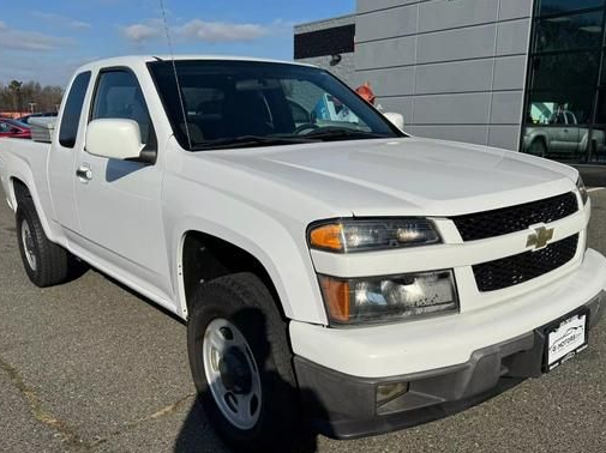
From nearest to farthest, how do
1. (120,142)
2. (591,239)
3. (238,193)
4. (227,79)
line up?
(238,193)
(120,142)
(227,79)
(591,239)

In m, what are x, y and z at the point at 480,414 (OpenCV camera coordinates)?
(0.89, 0.95, 2.83)

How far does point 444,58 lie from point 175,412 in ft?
47.7

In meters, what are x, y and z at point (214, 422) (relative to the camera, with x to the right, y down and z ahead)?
(-0.41, 0.91, 2.62)

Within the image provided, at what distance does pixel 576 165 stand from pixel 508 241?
12.3 meters

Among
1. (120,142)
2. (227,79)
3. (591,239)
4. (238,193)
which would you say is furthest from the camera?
(591,239)

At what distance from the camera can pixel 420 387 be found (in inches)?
78.7

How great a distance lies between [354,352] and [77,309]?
3.21m

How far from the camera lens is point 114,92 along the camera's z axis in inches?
143

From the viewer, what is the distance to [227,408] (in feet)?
8.58

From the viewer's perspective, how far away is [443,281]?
2.08 m

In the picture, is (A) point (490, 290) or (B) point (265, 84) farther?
(B) point (265, 84)

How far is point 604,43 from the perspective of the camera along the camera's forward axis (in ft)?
41.7

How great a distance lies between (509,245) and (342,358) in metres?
0.82

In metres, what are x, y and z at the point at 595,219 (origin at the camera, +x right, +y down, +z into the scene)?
(3.86, -0.09, 7.49)

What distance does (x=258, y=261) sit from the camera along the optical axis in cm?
234

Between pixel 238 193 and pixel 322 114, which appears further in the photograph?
pixel 322 114

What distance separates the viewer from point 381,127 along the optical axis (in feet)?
12.6

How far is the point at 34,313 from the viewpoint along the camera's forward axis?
4413mm

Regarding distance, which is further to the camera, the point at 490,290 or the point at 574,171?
the point at 574,171

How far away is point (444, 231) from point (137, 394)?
6.49 ft

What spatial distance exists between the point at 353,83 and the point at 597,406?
16882mm

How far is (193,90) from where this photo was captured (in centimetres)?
320
